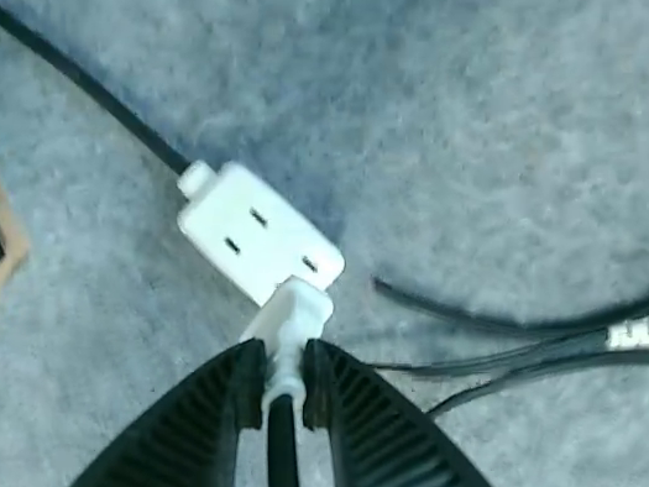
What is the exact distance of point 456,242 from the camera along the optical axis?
0.21m

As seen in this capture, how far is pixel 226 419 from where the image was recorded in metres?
0.10

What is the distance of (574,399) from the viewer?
8.76 inches

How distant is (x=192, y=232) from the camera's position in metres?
0.18

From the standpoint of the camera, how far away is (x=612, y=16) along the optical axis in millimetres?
198

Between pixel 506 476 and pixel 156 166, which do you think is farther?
pixel 506 476

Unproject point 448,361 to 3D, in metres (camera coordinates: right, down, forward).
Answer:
(0.048, 0.045, 0.213)

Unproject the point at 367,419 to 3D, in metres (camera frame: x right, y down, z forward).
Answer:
(0.008, 0.032, 0.101)

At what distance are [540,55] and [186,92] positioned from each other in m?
0.12

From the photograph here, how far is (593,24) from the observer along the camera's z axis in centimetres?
19.8

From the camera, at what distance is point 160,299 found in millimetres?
198

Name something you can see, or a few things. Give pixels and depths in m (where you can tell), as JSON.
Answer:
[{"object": "socket", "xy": [262, 230], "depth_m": 0.180}, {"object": "black cable", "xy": [77, 82]}]

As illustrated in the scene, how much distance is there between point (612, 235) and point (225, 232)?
0.474 feet

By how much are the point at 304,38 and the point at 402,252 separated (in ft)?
0.27

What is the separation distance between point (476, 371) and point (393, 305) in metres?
0.04

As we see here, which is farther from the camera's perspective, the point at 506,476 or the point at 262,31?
the point at 506,476

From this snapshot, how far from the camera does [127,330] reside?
0.651 feet
